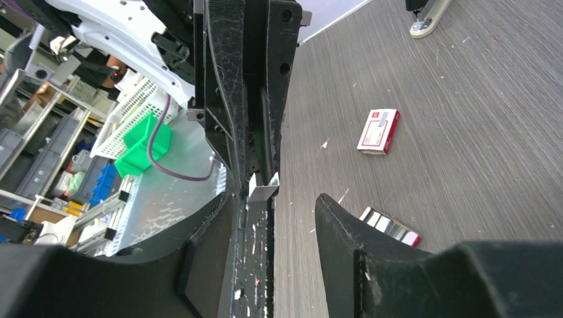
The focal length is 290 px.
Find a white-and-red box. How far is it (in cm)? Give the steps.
Position in the image: (374, 144)
Endpoints: (364, 126), (392, 135)
Apparent size = √((392 - 364)² + (135 - 126)²) = 29 px
True size ≈ 4.2 cm
Distance from the camera = focal length × true size / apparent size = 290 × 4.2 / 29 = 42.0 cm
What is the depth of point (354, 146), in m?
0.42
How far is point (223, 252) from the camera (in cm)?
12.1
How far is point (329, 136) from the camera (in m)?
0.47
